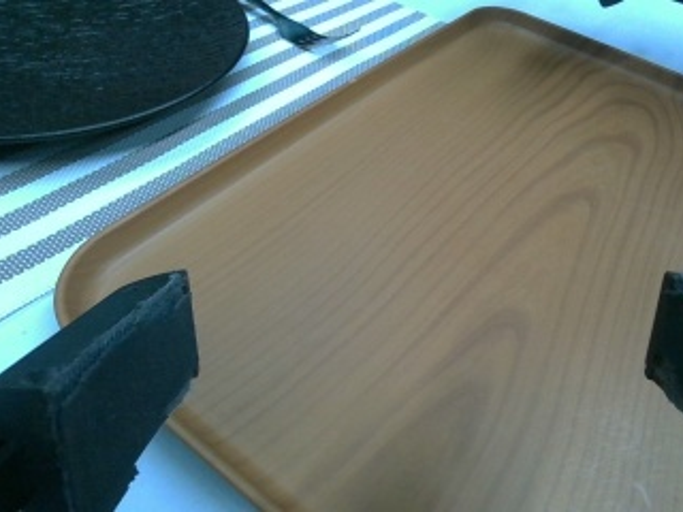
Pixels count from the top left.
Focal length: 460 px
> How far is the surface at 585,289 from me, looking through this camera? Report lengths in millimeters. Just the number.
191
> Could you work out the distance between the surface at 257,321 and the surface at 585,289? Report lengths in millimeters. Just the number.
137
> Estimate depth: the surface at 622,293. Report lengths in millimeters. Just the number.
191
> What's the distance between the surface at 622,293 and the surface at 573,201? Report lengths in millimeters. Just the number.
57
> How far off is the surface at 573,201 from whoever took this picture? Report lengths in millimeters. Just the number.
227
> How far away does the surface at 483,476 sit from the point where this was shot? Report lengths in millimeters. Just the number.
139
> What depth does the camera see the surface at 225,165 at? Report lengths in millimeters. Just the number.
214
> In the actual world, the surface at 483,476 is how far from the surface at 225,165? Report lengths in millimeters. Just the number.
164
